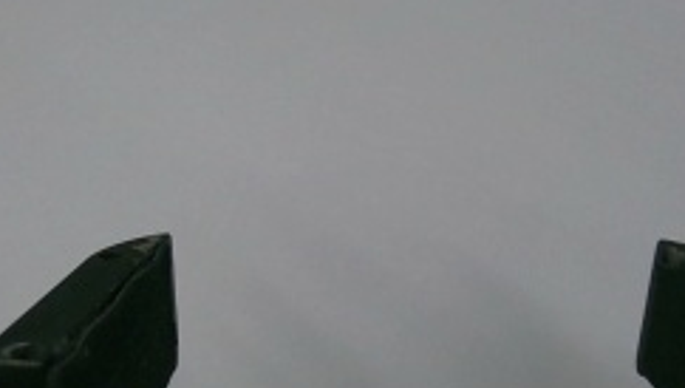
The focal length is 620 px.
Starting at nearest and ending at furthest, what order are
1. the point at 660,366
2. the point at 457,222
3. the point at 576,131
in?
the point at 660,366 → the point at 457,222 → the point at 576,131

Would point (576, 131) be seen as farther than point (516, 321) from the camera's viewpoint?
Yes

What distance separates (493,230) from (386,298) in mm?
46

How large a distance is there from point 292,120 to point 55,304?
188mm

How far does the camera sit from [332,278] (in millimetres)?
202

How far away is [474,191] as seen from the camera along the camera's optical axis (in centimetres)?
22.3

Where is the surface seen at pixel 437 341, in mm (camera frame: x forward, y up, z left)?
(184, -45, -29)

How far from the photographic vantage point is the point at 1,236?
0.745 feet

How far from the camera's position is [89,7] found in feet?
1.08

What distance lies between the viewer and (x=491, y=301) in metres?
0.19

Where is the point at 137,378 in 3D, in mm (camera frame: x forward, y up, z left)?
(82, -25, 28)

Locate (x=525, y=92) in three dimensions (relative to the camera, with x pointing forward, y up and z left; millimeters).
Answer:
(258, 42, -76)

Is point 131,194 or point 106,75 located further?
point 106,75

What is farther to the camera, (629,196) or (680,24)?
(680,24)

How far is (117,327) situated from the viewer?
77mm

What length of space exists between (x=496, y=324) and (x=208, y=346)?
8.9cm

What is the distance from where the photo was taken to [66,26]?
1.044ft

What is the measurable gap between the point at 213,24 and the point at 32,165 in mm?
112

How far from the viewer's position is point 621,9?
0.957ft

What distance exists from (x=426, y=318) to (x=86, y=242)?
0.12 metres

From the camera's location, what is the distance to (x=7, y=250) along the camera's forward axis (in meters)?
0.22

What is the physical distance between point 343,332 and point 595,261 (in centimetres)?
8.5

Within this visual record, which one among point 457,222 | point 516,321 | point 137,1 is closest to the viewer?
point 516,321
